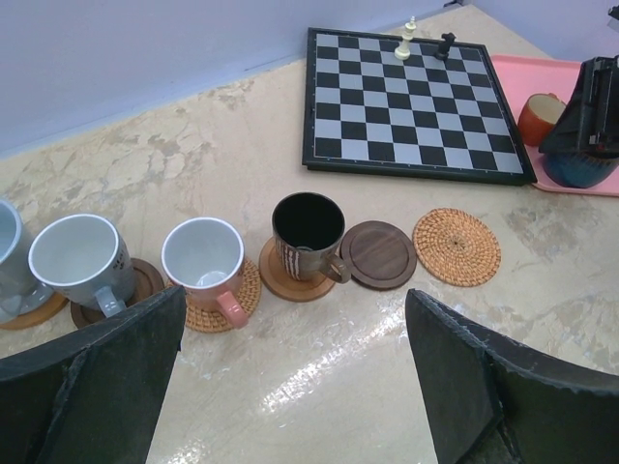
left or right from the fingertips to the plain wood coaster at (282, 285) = Left.
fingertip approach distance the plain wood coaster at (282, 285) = 148 mm.
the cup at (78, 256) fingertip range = 286 mm.
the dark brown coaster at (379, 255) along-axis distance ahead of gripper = 191 mm.
